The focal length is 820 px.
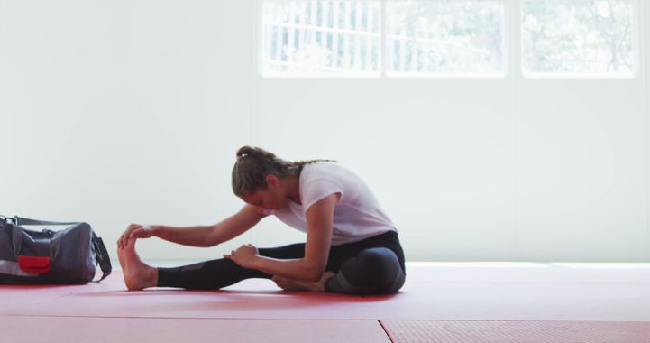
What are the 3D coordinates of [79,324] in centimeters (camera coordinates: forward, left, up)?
(252, 76, -47)

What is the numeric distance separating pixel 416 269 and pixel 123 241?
275cm

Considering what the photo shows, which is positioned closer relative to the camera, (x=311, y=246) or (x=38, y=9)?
(x=311, y=246)

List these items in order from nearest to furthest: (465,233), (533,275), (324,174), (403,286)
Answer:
(324,174) → (403,286) → (533,275) → (465,233)

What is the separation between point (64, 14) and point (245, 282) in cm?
391

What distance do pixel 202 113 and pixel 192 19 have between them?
2.74 feet

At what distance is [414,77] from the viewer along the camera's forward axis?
23.4 feet

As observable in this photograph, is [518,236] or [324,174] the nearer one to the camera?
[324,174]

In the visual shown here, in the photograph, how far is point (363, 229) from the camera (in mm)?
3506

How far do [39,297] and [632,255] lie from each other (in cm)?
533

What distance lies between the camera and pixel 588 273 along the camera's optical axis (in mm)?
5474

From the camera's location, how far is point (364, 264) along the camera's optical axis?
3.35m

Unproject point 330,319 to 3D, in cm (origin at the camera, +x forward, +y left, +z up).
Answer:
(270, -2, -48)

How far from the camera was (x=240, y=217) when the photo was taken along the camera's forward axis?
3.56 meters

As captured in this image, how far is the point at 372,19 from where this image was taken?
7161 millimetres

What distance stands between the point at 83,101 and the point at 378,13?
106 inches

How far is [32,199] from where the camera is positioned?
705 centimetres

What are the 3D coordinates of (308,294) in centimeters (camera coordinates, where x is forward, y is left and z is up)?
(352, 7, -52)

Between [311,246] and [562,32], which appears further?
[562,32]

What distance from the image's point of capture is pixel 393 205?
23.2ft

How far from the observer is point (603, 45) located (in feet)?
23.8

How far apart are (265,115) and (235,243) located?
114cm

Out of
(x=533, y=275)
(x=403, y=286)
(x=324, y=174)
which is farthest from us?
(x=533, y=275)
